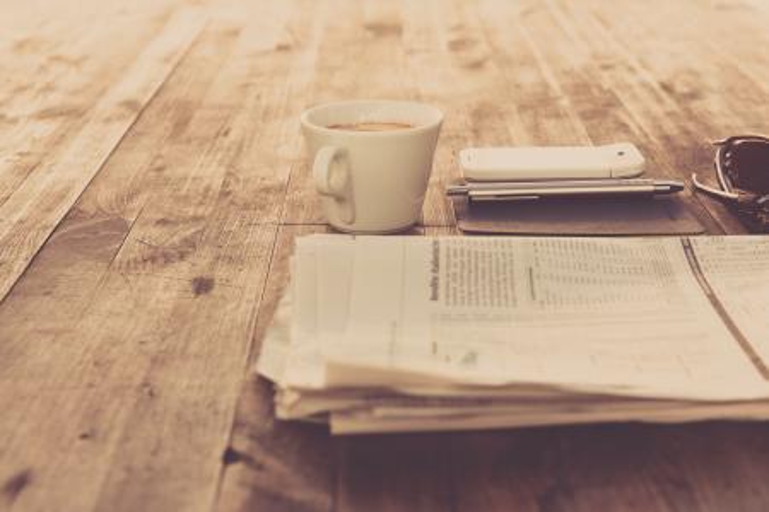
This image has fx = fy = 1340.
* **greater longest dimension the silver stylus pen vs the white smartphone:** The silver stylus pen.
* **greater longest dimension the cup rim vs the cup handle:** The cup rim.
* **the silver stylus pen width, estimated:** 0.4 inches.
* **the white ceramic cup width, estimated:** 3.0 inches.
